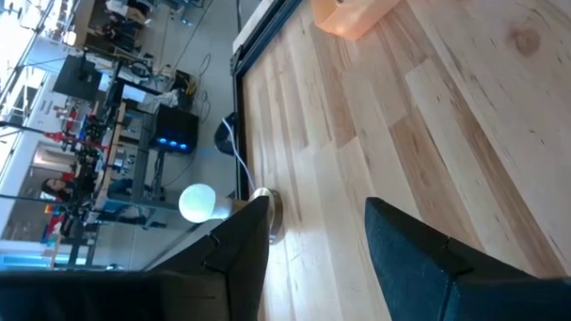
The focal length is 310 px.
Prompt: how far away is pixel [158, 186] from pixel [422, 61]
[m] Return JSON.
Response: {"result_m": 3.819}

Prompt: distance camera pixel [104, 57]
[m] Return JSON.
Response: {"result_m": 4.276}

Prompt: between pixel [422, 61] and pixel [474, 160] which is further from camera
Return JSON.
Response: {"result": "pixel [422, 61]"}

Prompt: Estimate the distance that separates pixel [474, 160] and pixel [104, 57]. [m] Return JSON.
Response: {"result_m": 5.022}

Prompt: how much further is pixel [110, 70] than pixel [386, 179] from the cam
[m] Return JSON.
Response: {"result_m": 3.754}

